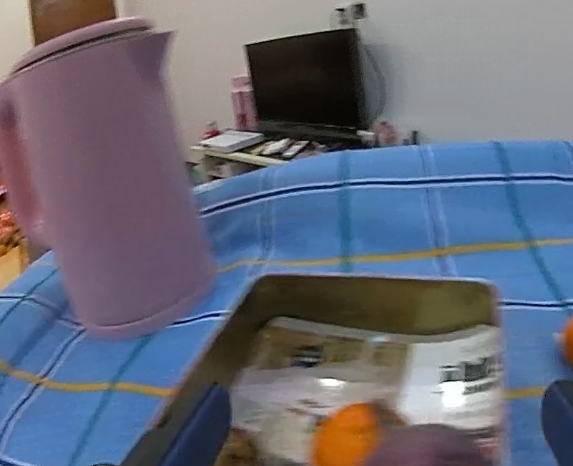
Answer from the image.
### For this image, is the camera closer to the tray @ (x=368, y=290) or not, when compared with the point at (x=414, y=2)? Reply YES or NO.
YES.

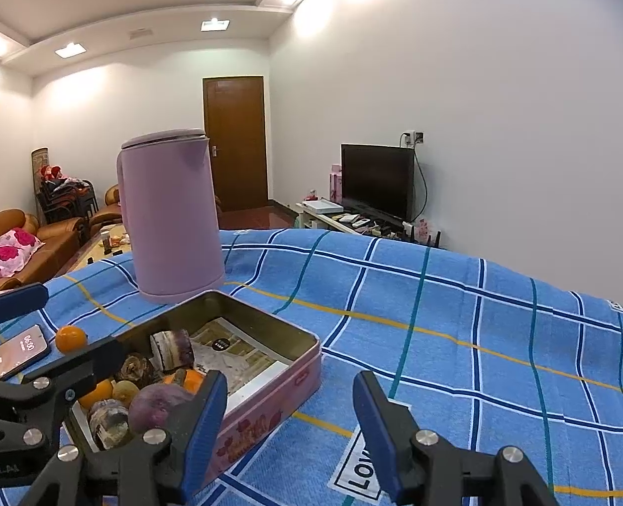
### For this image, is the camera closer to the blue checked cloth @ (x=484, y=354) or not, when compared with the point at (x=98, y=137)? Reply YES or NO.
YES.

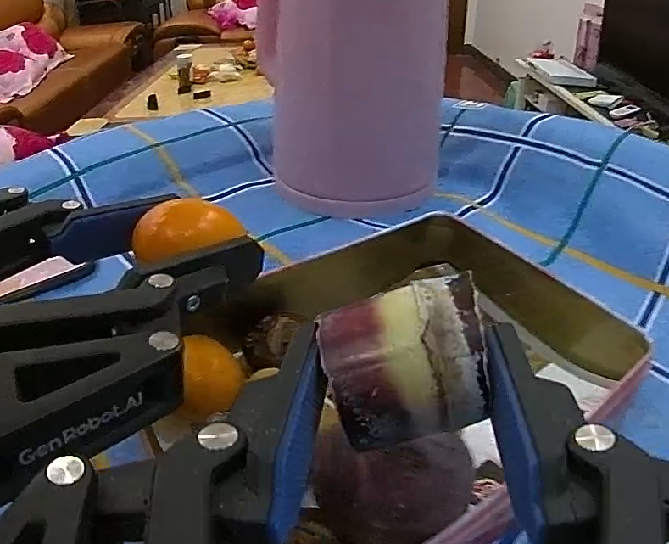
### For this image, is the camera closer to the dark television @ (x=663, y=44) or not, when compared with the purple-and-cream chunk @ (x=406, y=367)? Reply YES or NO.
NO.

